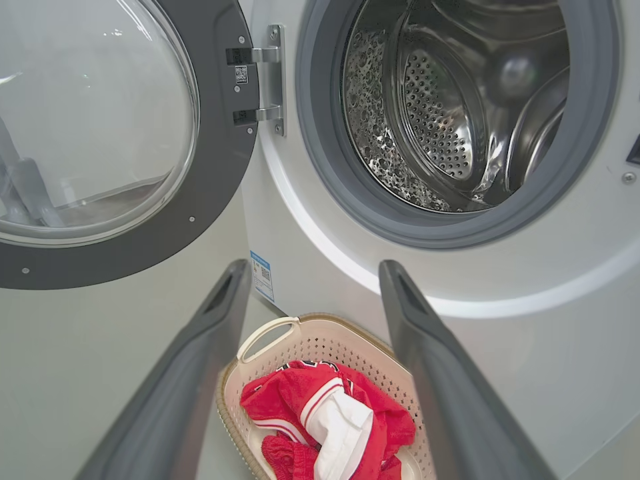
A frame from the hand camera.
Is it pixel 7,125 or pixel 178,120 that's farther from the camera? Tell me briefly. -> Pixel 178,120, by depth.
Estimate the true distance between pixel 569,213 and pixel 584,101. Report lengths in cm. Roughly is fine. Answer in a sentence. -> It comes to 9 cm.
i need the depth for pixel 288,238
Report lengths in cm. Roughly is fine. Tell me briefly. -> 54 cm, roughly.
